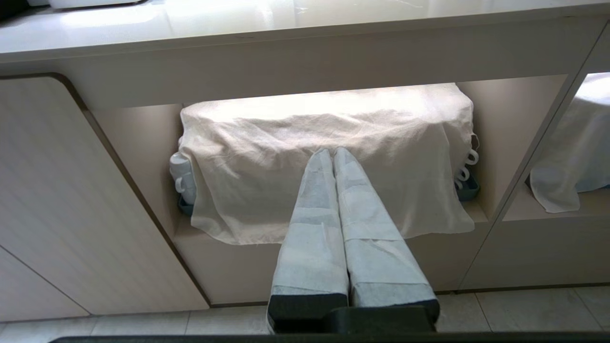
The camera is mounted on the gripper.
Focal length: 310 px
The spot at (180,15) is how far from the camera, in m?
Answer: That's 0.522m.
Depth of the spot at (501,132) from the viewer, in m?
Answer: It's 0.697m away.
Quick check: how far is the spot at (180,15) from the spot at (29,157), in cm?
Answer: Around 38.7cm, point to point.
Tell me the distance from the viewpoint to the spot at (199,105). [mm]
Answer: Roughly 833mm from the viewpoint.
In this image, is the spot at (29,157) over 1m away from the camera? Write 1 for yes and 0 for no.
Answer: 0
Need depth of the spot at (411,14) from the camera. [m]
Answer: Its depth is about 0.449m.
